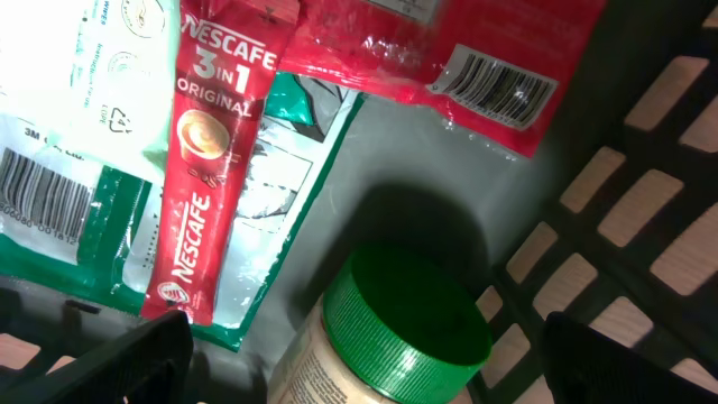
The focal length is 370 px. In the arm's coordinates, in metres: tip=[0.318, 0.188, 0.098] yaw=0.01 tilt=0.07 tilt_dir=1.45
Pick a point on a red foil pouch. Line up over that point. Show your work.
Red foil pouch: at (238, 31)
Where the gripper would land: (358, 202)
Offset right in the image ≈ -0.040 m
Offset up in the image ≈ 0.074 m
Image right, in the arm's axes = (cos(yaw), sin(yaw)) = (cos(0.01), sin(0.01)) = (1.000, 0.010)
Image up, in the arm's axes = (-sin(yaw), cos(yaw)) = (-0.010, 1.000)
Move = offset right · image right + offset up · image up = -0.040 · (1.000, 0.010) + 0.074 · (-0.010, 1.000) = (-0.041, 0.074) m
Target = tip + move = (0.318, 0.188) + (-0.041, 0.074) = (0.277, 0.262) m
Length of the move = √((-0.041)² + 0.074²) = 0.085 m
Lined up before the move (within 0.02 m)? 0.085 ≥ 0.02, so no
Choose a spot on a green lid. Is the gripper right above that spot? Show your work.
Green lid: at (407, 329)
Where the gripper would land: (358, 202)
Offset right in the image ≈ 0.019 m
Offset up in the image ≈ -0.030 m
Image right, in the arm's axes = (cos(yaw), sin(yaw)) = (cos(0.01), sin(0.01)) = (1.000, 0.010)
Image up, in the arm's axes = (-sin(yaw), cos(yaw)) = (-0.010, 1.000)
Move = offset right · image right + offset up · image up = 0.019 · (1.000, 0.010) + (-0.030) · (-0.010, 1.000) = (0.019, -0.030) m
Target = tip + move = (0.318, 0.188) + (0.019, -0.030) = (0.337, 0.158) m
Length of the move = √(0.019² + (-0.030)²) = 0.036 m
Lined up (within 0.02 m)? 0.036 ≥ 0.02, so no
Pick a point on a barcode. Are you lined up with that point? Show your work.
Barcode: at (51, 200)
Where the gripper would land: (358, 202)
Offset right in the image ≈ -0.131 m
Offset up in the image ≈ 0.010 m
Image right, in the arm's axes = (cos(yaw), sin(yaw)) = (cos(0.01), sin(0.01)) = (1.000, 0.010)
Image up, in the arm's axes = (-sin(yaw), cos(yaw)) = (-0.010, 1.000)
Move = offset right · image right + offset up · image up = -0.131 · (1.000, 0.010) + 0.010 · (-0.010, 1.000) = (-0.131, 0.009) m
Target = tip + move = (0.318, 0.188) + (-0.131, 0.009) = (0.187, 0.197) m
Length of the move = √((-0.131)² + 0.009²) = 0.131 m
Lined up (within 0.02 m)? 0.131 ≥ 0.02, so no
